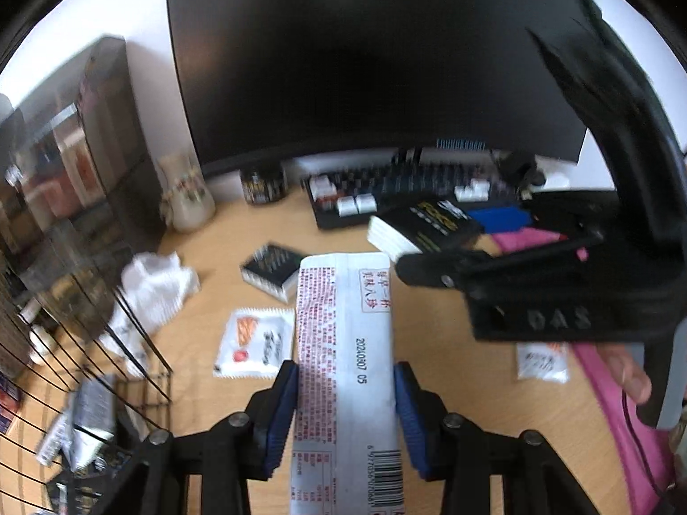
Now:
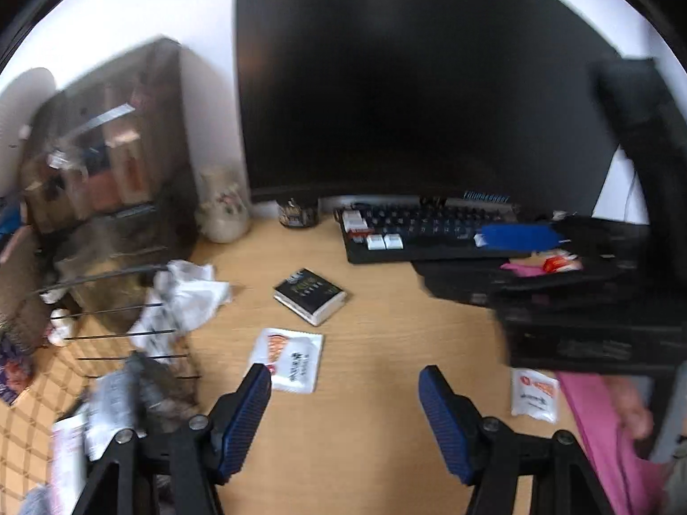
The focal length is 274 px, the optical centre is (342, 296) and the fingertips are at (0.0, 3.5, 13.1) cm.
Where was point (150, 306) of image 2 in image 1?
[119, 307]
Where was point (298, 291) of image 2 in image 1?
[265, 267]
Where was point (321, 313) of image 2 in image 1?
[291, 287]
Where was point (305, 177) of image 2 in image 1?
[258, 142]
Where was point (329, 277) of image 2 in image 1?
[297, 247]
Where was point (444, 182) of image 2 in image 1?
[417, 134]
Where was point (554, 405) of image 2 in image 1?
[563, 364]
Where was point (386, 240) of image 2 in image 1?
[358, 202]
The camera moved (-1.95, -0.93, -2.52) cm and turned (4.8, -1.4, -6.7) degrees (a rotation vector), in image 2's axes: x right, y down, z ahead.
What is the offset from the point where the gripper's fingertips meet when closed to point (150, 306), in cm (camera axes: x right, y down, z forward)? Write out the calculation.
In image 1: (119, 307)
Lens distortion: too large to triangulate
Estimated depth: about 24.2 cm
Right of the camera: about -20.6 cm
Down from the camera: about 1.1 cm
Offset = (right, down, depth) - fingertips = (-20.6, 1.1, 24.2) - (0.0, 3.5, 13.1) = (-20.6, -2.4, 11.1) cm
Between the fingers? no
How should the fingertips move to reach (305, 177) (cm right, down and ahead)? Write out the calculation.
In image 1: (258, 142)
Lens distortion: too large to triangulate
Estimated depth: about 24.9 cm
Right of the camera: about -3.6 cm
Down from the camera: about -11.7 cm
Offset = (right, down, depth) - fingertips = (-3.6, -11.7, 24.9) - (0.0, 3.5, 13.1) = (-3.6, -15.2, 11.8) cm
Between the fingers? no
